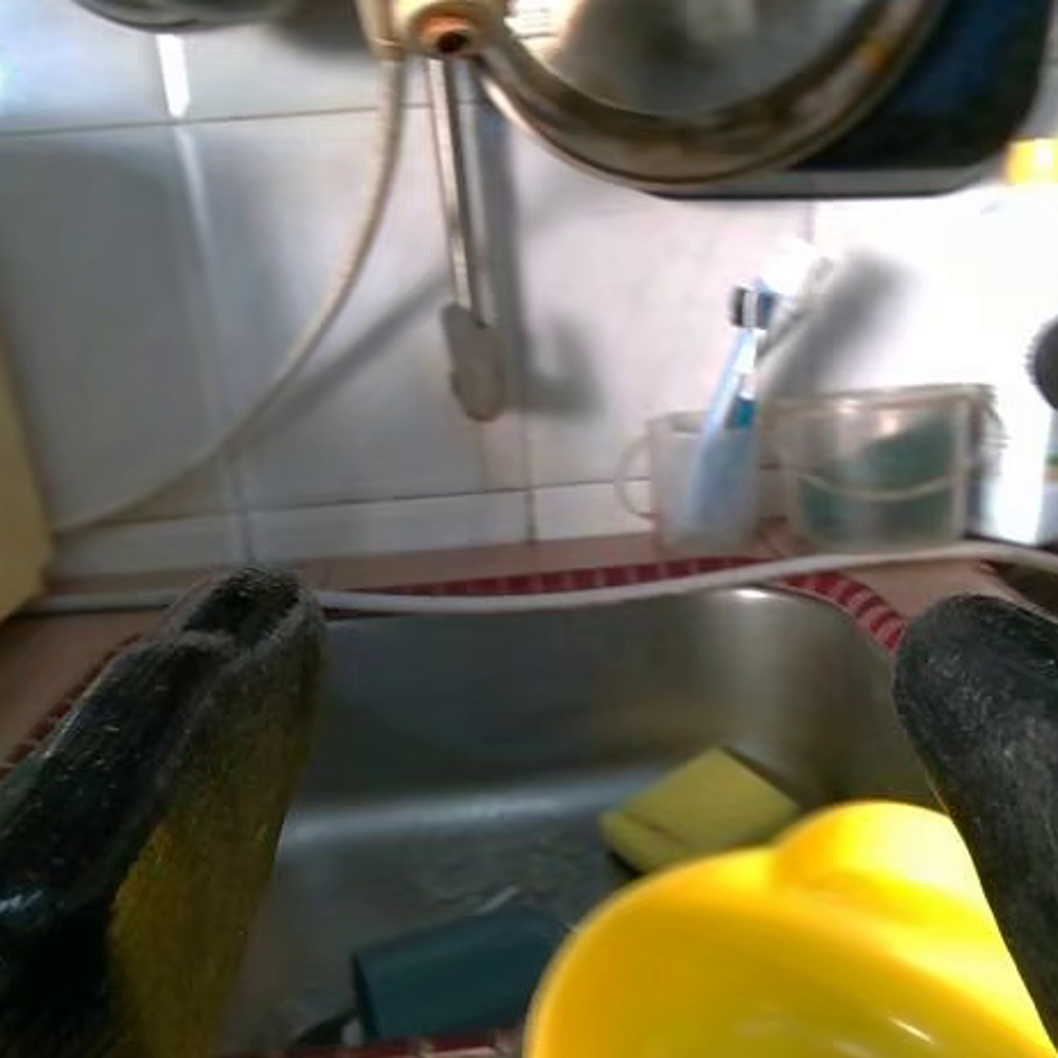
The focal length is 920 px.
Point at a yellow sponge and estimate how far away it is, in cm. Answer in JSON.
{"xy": [706, 807], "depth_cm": 54.0}
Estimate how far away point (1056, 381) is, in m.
0.530
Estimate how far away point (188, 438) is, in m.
0.594
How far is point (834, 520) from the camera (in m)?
0.530
